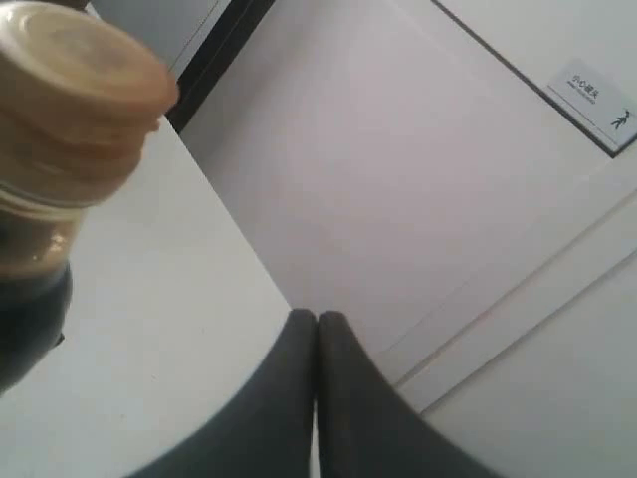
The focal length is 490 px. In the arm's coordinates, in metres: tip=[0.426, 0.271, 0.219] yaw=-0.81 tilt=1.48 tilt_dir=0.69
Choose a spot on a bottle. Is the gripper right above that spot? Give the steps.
Bottle: pixel (85, 92)
Where the gripper would land: below the image
Offset right in the image: about -0.074 m
Offset up in the image: about 0.008 m
Image right, in the arm's axes = (cos(yaw), sin(yaw)) = (cos(-0.81), sin(-0.81)) = (0.689, -0.724)
Image up, in the arm's axes = (-sin(yaw), cos(yaw)) = (0.724, 0.689)
Move = offset right * image right + offset up * image up = -0.074 * (0.689, -0.724) + 0.008 * (0.724, 0.689) = (-0.045, 0.059) m
Target = tip + move = (0.426, 0.271) + (-0.045, 0.059) = (0.381, 0.330) m
Length of the move = sqrt((-0.045)^2 + 0.059^2) = 0.074 m
Lined up (within 0.02 m)? 0.074 >= 0.02, so no
